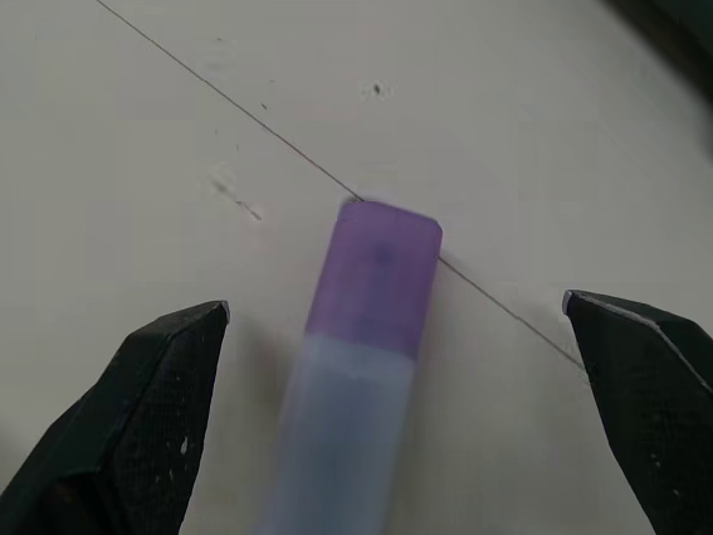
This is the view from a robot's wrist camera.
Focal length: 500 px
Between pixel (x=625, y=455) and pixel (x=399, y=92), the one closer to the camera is pixel (x=625, y=455).
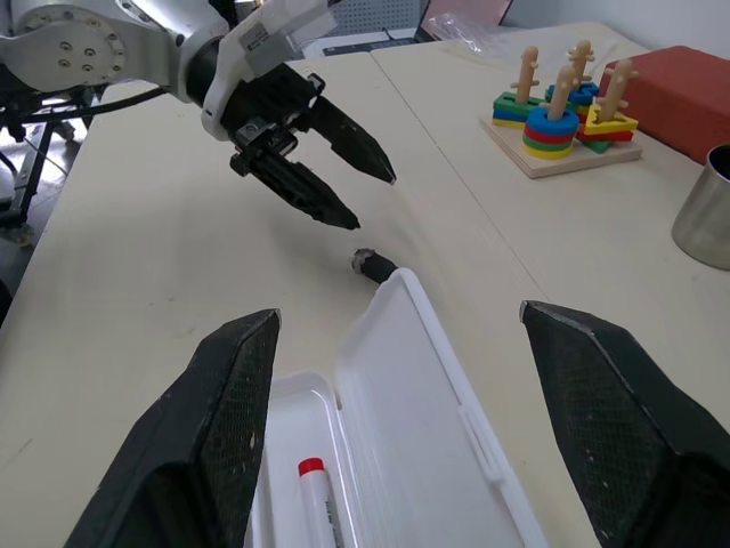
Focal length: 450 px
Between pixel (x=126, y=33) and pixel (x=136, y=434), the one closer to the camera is pixel (x=136, y=434).
